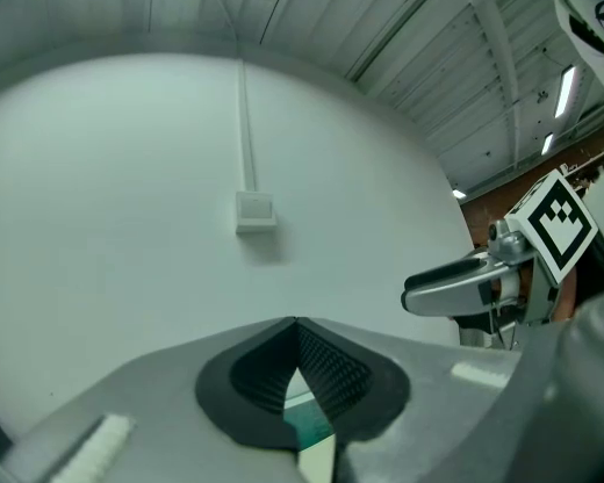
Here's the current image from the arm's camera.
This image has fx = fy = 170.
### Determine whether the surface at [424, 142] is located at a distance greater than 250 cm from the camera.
No

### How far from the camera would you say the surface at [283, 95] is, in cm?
59.8 cm or so.

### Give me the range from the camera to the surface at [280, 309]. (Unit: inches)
Looks like 14.3 in.

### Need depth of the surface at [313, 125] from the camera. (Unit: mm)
The camera is 611 mm from the surface at [313, 125].

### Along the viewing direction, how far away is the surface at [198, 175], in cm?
Depth: 35.4 cm.

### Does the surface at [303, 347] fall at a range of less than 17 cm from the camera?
Yes

